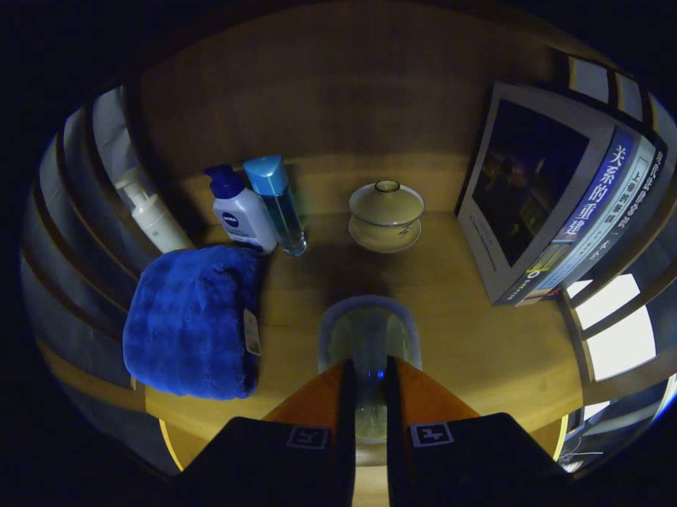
Distance of the spot at 251,168 from the lens in inches? -> It's about 8.1 in away.
Distance of the spot at 309,168 from the lens in inches? -> It's about 11.0 in away.
Distance of the spot at 342,177 from the lens in inches? -> It's about 11.3 in away.
Distance of the spot at 433,148 from the lens in inches? -> It's about 9.3 in away.
Distance of the spot at 445,254 from the lens in inches? -> It's about 10.2 in away.
Distance of the spot at 402,143 from the lens in inches? -> It's about 9.4 in away.
